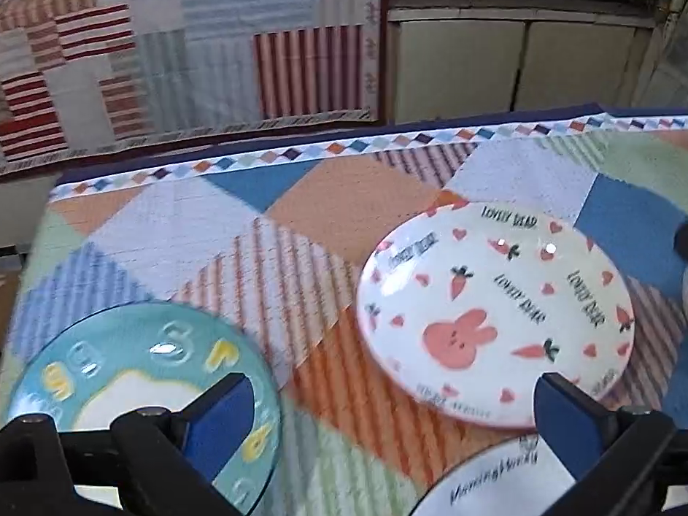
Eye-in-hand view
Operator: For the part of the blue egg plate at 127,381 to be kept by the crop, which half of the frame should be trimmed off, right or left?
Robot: Right
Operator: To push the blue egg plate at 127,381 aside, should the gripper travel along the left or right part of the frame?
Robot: Left
